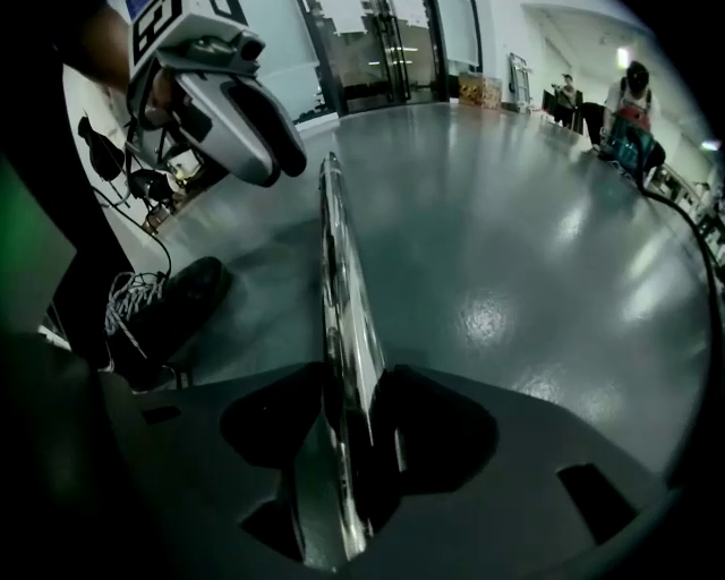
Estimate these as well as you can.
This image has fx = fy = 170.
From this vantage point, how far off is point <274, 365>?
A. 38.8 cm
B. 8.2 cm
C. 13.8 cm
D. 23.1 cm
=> C
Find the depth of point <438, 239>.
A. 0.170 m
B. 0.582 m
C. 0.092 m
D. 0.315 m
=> A
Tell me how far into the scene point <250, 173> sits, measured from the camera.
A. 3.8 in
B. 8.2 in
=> A
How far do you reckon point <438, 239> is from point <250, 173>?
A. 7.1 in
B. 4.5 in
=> A
